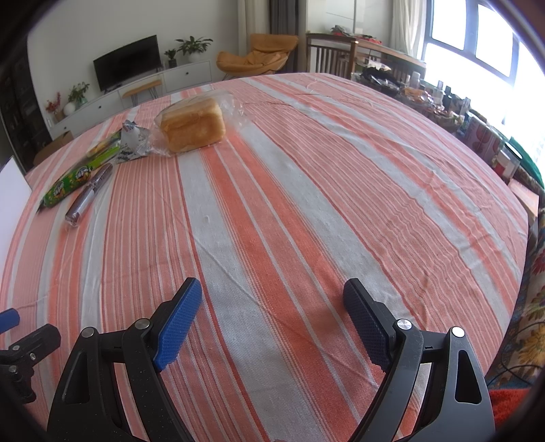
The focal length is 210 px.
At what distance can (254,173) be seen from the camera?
0.189 m

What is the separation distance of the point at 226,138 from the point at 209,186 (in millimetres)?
91

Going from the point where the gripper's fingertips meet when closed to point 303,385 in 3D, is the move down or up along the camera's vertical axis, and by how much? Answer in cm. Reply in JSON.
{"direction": "down", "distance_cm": 4.6}

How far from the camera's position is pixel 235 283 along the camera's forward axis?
4.81 inches

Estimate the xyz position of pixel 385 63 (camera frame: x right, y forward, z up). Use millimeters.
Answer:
(1612, 1937, 2255)

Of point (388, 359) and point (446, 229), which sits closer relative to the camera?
point (388, 359)

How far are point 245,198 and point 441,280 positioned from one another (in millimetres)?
169

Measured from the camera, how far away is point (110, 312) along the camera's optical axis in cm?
10.4

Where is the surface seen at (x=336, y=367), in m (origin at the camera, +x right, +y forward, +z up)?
(0.036, 0.089, -0.076)

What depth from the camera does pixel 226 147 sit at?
0.729 ft

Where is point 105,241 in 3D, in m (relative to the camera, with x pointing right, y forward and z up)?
(-0.142, 0.141, -0.015)

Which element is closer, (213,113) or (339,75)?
(213,113)

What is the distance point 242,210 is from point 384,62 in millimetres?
3317

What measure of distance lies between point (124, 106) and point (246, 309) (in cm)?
284.7

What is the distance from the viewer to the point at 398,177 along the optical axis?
18.7 cm

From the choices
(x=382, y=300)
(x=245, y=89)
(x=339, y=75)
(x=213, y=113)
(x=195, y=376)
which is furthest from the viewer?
(x=339, y=75)

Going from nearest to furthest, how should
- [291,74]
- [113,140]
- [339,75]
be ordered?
1. [113,140]
2. [291,74]
3. [339,75]

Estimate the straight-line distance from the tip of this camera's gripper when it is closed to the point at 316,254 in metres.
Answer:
0.034

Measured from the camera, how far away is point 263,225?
15.0 cm

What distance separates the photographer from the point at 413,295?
0.360 ft

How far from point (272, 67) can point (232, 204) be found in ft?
6.217

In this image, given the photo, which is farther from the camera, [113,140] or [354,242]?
[113,140]

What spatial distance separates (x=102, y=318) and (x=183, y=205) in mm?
113

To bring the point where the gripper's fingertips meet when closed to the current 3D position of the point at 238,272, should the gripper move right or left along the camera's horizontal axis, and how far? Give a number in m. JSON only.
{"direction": "left", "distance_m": 0.020}

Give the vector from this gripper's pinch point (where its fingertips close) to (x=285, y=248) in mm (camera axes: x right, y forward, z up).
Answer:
(10, 9, 21)

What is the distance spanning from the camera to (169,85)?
192.4cm

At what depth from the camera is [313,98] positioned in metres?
0.341
